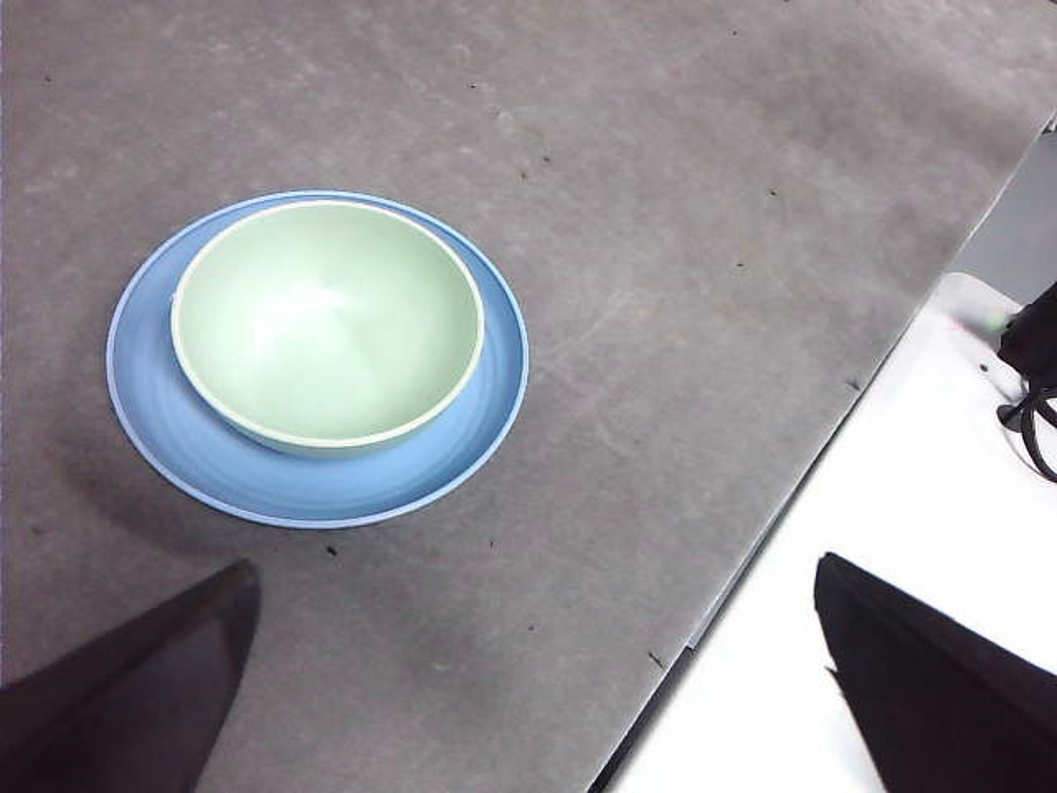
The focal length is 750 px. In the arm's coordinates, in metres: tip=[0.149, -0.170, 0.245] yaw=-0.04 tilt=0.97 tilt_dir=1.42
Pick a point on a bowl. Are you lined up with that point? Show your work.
Bowl: pixel (327, 321)
Going straight down, the gripper lands at: (460, 785)
Error right in the picture ≈ -0.086 m
Error up in the picture ≈ 0.217 m
Picture right, in the arm's axes = (cos(yaw), sin(yaw)) = (cos(-0.04), sin(-0.04)) = (0.999, -0.040)
Picture up, in the arm's axes = (-sin(yaw), cos(yaw)) = (0.040, 0.999)
Move = error right · picture right + error up · picture up = -0.086 · (0.999, -0.040) + 0.217 · (0.040, 0.999) = (-0.077, 0.220) m
New position = tip + move = (0.149, -0.170) + (-0.077, 0.220) = (0.072, 0.050) m
Distance to move = √((-0.077)² + 0.220²) = 0.233 m
Lined up (within 0.02 m)? 0.233 ≥ 0.02, so no
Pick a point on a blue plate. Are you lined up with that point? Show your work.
Blue plate: pixel (210, 461)
Going straight down, the gripper lands at: (460, 785)
Error right in the picture ≈ -0.125 m
Error up in the picture ≈ 0.129 m
Picture right, in the arm's axes = (cos(yaw), sin(yaw)) = (cos(-0.04), sin(-0.04)) = (0.999, -0.040)
Picture up, in the arm's axes = (-sin(yaw), cos(yaw)) = (0.040, 0.999)
Move = error right · picture right + error up · picture up = -0.125 · (0.999, -0.040) + 0.129 · (0.040, 0.999) = (-0.120, 0.134) m
New position = tip + move = (0.149, -0.170) + (-0.120, 0.134) = (0.029, -0.036) m
Distance to move = √((-0.120)² + 0.134²) = 0.180 m
Lined up (within 0.02 m)? 0.180 ≥ 0.02, so no
